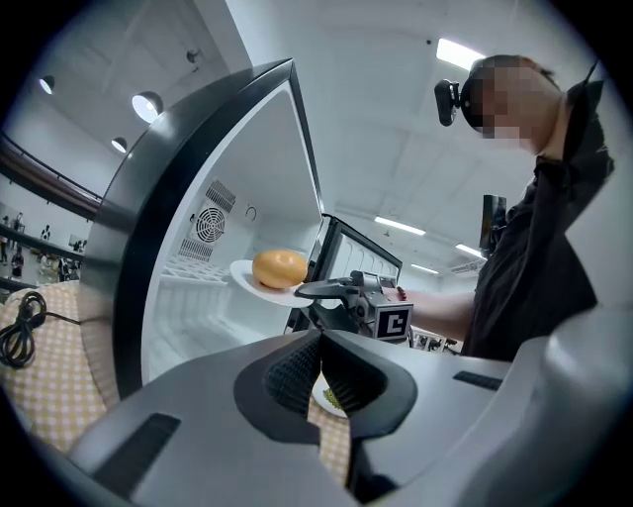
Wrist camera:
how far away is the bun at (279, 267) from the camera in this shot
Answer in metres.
0.226 m.
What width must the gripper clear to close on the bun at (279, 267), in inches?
3.5 in.
